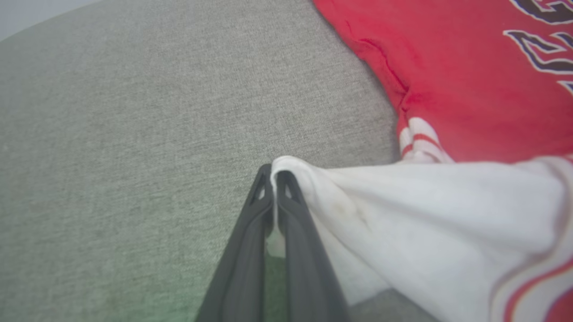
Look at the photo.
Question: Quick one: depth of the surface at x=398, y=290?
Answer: Approximately 79 mm.

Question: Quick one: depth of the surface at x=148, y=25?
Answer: Approximately 178 mm.

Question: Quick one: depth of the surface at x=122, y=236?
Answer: Approximately 98 mm.

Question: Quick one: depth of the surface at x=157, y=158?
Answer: Approximately 114 mm.

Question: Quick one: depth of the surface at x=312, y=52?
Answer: Approximately 138 mm.

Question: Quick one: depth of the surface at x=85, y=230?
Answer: Approximately 101 mm.

